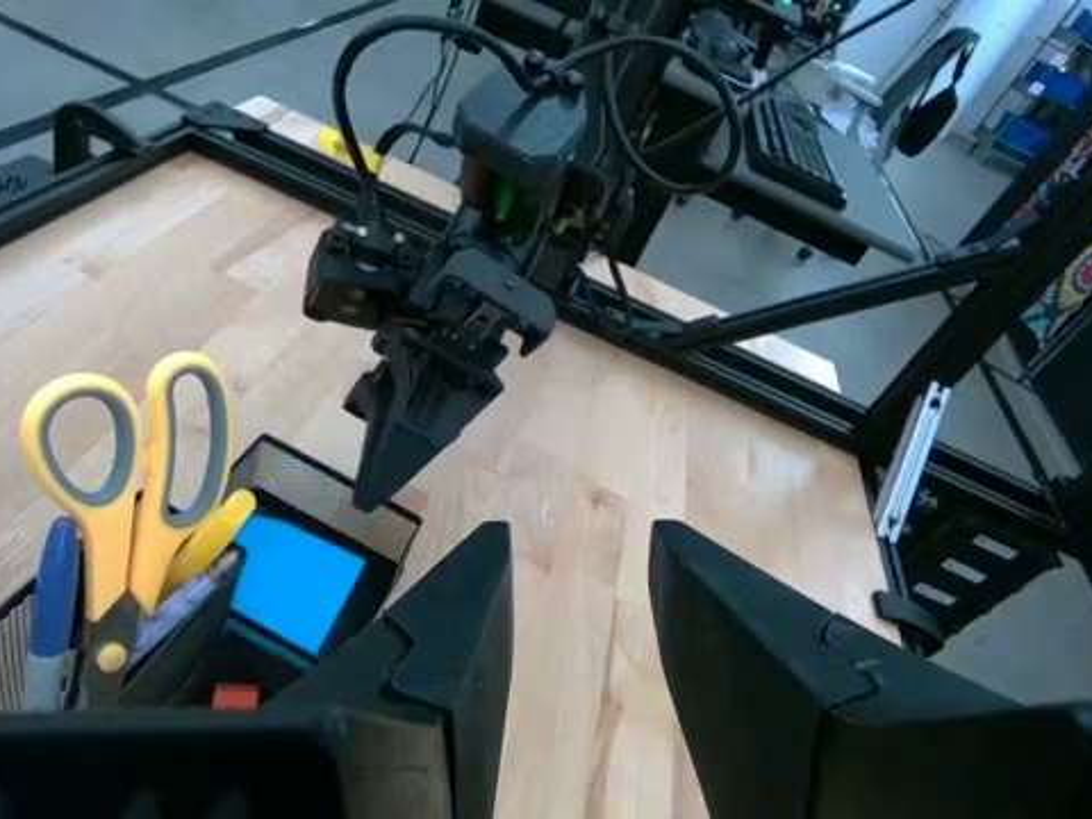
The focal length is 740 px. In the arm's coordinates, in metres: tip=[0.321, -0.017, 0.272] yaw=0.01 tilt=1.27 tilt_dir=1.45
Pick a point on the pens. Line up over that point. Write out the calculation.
Pens: at (60, 613)
Spot straight below the gripper: below the image
Offset right in the image: about -0.105 m
Offset up in the image: about 0.082 m
Image right, in the arm's axes = (cos(yaw), sin(yaw)) = (cos(0.01), sin(0.01)) = (1.000, 0.010)
Image up, in the arm's axes = (-sin(yaw), cos(yaw)) = (-0.010, 1.000)
Move = offset right * image right + offset up * image up = -0.105 * (1.000, 0.010) + 0.082 * (-0.010, 1.000) = (-0.106, 0.081) m
Goal = tip + move = (0.321, -0.017) + (-0.106, 0.081) = (0.215, 0.064) m
Length of the move = sqrt((-0.106)^2 + 0.081^2) = 0.133 m
Lined up before moving (within 0.02 m)? 0.133 >= 0.02, so no
